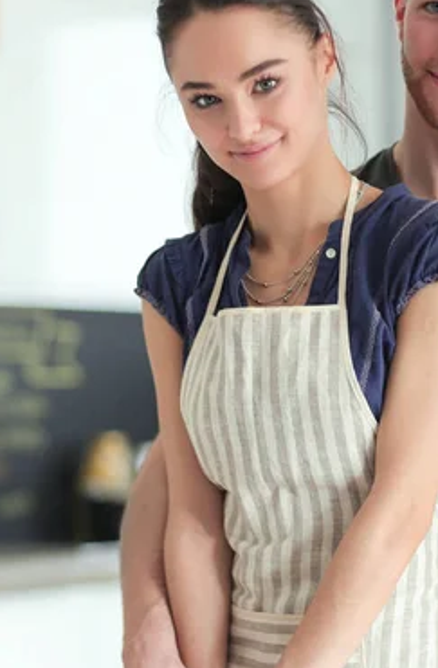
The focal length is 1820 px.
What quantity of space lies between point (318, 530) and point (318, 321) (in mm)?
187

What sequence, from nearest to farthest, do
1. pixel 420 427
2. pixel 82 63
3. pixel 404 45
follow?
pixel 420 427, pixel 404 45, pixel 82 63

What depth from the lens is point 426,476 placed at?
1559 mm

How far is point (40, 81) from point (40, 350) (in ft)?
2.37

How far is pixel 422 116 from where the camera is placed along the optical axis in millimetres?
1891

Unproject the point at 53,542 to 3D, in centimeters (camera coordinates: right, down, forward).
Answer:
(-40, 51, 445)

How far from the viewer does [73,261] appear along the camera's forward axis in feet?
13.7

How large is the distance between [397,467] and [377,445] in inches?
1.4

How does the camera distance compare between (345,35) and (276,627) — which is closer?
(276,627)

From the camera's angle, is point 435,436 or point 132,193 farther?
point 132,193

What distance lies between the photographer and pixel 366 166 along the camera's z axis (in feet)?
6.67

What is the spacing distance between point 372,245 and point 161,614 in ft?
1.33

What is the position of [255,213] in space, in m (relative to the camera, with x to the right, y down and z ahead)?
(0.03, -0.11, 1.71)

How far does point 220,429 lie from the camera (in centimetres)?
166

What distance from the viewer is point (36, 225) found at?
13.4 feet

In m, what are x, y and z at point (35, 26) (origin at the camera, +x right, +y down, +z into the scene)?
(-0.41, -0.69, 4.08)

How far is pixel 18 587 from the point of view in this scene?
3.69 metres

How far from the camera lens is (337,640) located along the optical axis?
1534 mm

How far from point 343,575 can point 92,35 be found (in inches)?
112

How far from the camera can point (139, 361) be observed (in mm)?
4673

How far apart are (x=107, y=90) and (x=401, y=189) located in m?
2.64

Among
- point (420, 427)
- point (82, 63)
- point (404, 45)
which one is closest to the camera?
point (420, 427)
